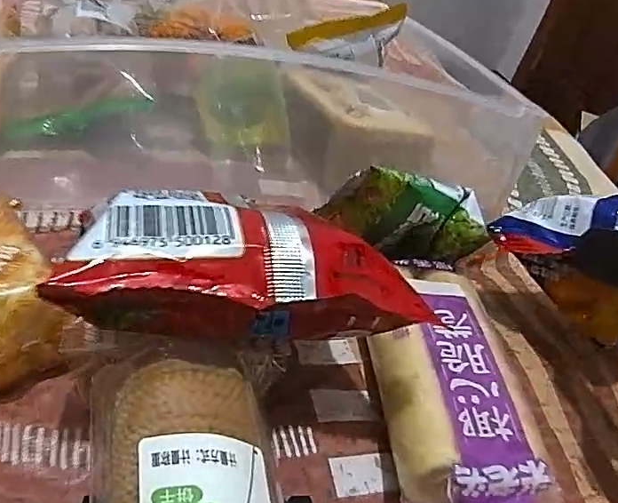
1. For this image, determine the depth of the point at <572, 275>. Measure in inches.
The point at <572, 275> sits about 7.6 inches away.
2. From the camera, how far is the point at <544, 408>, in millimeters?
181 millimeters, roughly.
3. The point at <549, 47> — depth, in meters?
That's 2.049 meters.
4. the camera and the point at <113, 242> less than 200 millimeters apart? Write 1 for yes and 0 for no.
1
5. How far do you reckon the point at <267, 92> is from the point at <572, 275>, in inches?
5.1 inches or so.
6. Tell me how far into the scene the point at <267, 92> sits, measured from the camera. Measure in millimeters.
I'd estimate 188 millimeters.
